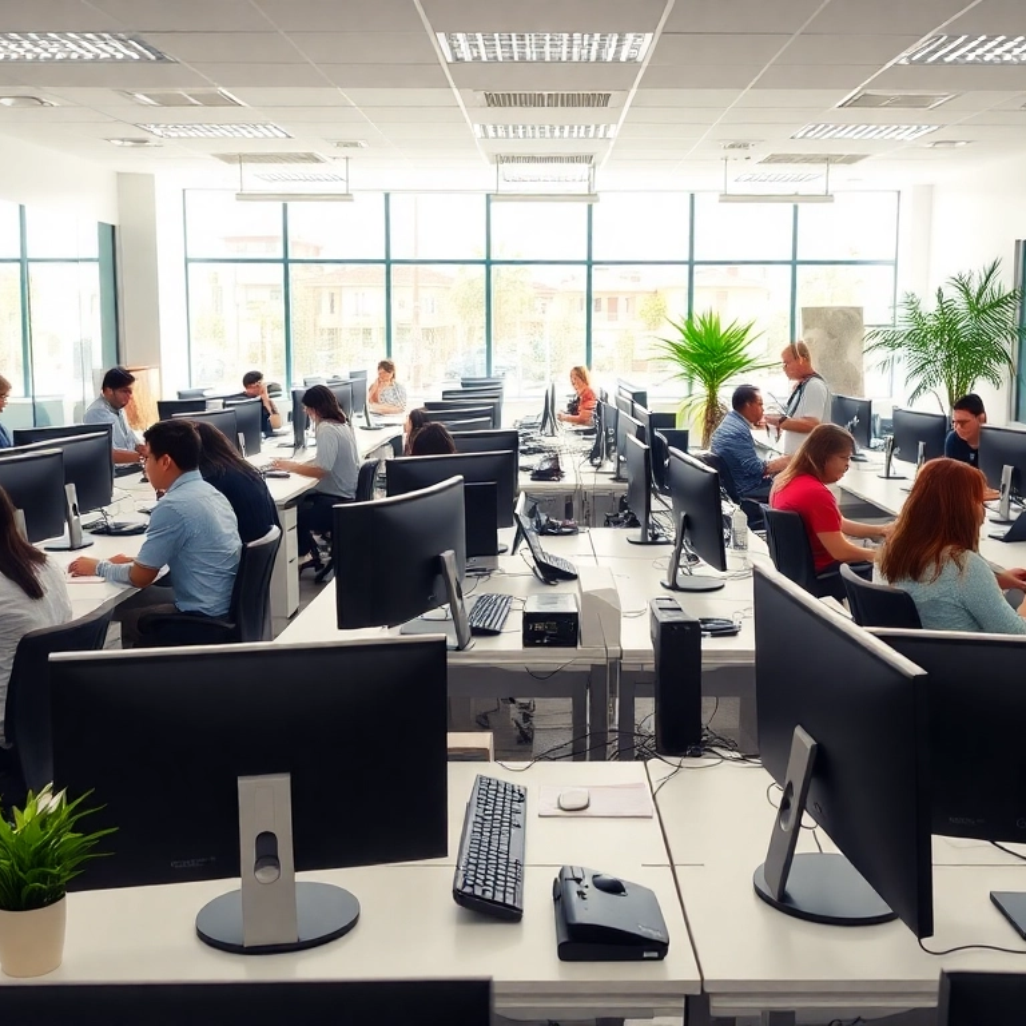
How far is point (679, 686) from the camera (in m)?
2.871
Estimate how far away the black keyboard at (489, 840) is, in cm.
231.2
